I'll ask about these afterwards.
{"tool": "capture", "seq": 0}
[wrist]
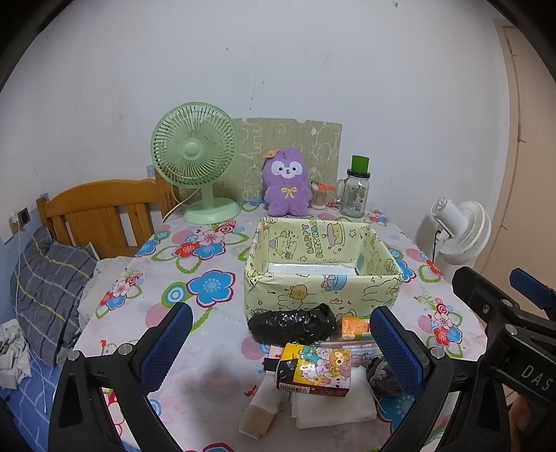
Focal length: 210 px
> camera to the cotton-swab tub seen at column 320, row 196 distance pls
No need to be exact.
About 26 inches
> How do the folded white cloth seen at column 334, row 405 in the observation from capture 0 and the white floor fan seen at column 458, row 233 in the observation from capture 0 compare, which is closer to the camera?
The folded white cloth
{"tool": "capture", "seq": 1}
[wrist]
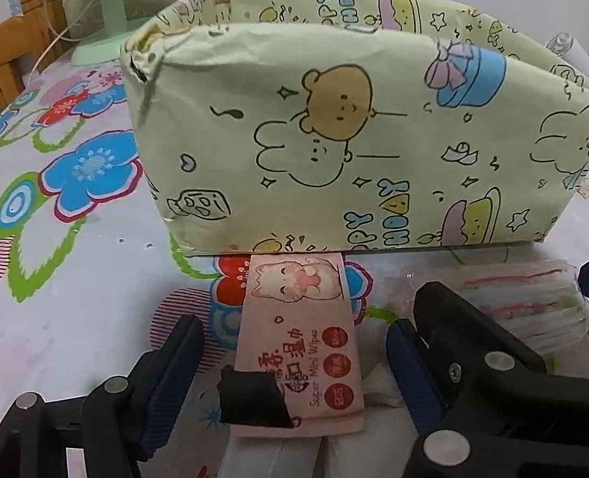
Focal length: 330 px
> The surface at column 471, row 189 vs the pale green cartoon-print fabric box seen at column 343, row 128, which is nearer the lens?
The pale green cartoon-print fabric box seen at column 343, row 128
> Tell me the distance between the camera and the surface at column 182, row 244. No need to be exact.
About 5 inches
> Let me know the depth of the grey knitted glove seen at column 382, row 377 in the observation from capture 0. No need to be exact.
About 7 inches
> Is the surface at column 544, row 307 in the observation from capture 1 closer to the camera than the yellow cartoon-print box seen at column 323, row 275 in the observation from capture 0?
Yes
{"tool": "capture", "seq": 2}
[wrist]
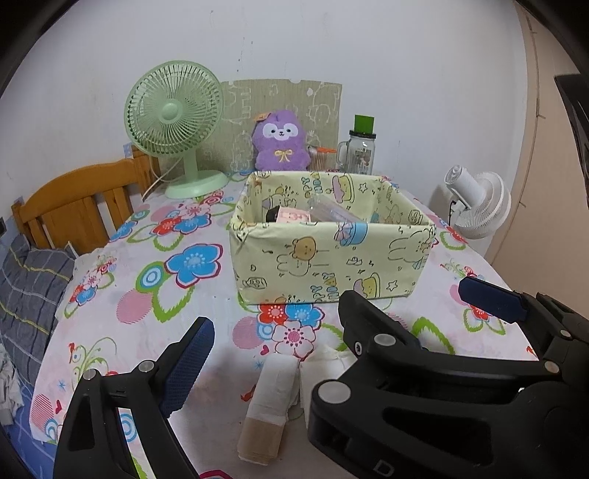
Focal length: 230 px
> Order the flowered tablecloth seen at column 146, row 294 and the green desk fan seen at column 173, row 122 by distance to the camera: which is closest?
The flowered tablecloth
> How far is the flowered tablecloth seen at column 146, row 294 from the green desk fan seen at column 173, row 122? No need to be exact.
About 13 inches
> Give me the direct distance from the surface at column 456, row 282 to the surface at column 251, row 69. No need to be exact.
About 27 inches
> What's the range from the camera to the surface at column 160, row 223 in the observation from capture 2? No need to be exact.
About 15 inches
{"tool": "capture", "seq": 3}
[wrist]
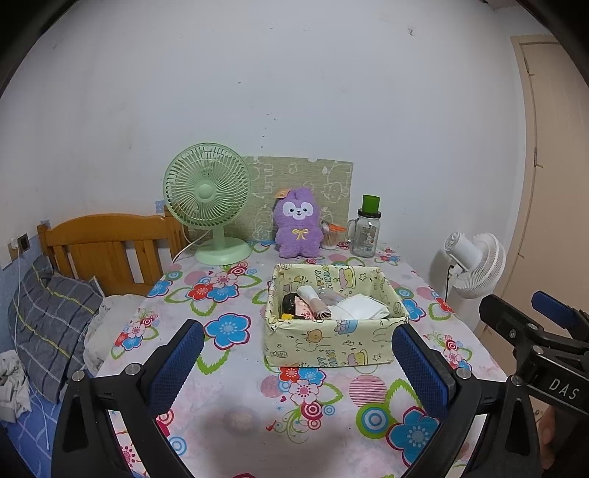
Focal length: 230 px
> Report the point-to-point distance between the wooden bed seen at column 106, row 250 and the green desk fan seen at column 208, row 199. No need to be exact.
About 24 inches
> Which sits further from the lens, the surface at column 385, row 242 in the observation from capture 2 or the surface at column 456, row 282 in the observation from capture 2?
The surface at column 456, row 282 in the observation from capture 2
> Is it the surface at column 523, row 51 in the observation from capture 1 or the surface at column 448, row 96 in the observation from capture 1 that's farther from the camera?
The surface at column 523, row 51 in the observation from capture 1
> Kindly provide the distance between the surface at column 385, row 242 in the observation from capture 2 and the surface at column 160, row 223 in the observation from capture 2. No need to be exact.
About 16 inches
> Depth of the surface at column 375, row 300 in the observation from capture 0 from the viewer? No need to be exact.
About 10 inches
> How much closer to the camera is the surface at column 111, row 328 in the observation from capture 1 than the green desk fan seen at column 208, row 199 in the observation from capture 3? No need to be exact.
14 inches
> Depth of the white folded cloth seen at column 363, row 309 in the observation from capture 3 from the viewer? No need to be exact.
About 13 inches
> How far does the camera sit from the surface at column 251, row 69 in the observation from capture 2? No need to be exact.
About 18 inches
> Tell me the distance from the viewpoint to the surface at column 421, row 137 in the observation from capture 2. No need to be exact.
About 25 inches
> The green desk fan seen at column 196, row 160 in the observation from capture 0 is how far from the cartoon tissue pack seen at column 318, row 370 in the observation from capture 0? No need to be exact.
About 18 inches
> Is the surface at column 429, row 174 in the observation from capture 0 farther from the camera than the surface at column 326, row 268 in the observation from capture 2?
Yes
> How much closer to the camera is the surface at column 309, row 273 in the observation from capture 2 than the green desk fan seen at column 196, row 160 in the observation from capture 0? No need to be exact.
9 inches
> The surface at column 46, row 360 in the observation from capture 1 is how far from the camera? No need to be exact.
About 4 inches
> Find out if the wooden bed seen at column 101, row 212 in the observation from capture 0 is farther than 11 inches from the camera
Yes
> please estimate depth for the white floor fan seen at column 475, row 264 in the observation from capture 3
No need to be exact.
About 26 inches
